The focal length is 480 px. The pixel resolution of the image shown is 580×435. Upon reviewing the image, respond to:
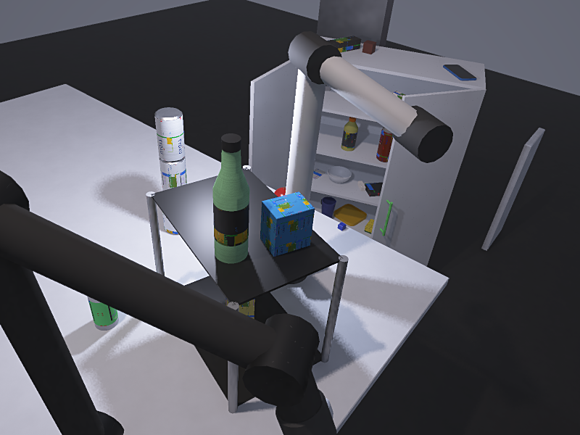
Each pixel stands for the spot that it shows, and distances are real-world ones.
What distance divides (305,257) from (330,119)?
1.54 metres

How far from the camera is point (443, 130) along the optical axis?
84.0 cm

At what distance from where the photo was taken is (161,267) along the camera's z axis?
1.11m

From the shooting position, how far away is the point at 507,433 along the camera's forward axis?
1786 mm

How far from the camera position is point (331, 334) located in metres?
1.00

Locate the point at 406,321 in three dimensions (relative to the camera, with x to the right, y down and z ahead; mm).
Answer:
(281, 251, 1164)

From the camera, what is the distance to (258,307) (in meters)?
1.16

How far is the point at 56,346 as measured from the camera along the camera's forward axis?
1.966ft

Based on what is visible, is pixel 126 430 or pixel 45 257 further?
pixel 126 430

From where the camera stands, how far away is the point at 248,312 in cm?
102.1

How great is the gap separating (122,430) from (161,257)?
16.19 inches

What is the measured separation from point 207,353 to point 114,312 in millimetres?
229

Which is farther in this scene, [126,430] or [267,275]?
[126,430]

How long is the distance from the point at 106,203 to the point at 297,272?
84.1 cm

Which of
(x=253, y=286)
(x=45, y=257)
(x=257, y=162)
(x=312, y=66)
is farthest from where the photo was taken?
(x=257, y=162)

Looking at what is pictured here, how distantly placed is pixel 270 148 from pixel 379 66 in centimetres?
52.7

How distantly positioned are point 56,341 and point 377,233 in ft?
5.09

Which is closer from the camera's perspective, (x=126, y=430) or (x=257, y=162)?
(x=126, y=430)

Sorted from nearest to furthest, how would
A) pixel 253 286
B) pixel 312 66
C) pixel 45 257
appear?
1. pixel 45 257
2. pixel 253 286
3. pixel 312 66

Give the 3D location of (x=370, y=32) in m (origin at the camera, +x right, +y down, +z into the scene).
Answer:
(0.350, -0.806, 2.104)

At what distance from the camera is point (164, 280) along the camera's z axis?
1.685 ft

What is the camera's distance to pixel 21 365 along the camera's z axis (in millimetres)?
994

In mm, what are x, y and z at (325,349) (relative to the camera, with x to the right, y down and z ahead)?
(75, 282, 1027)
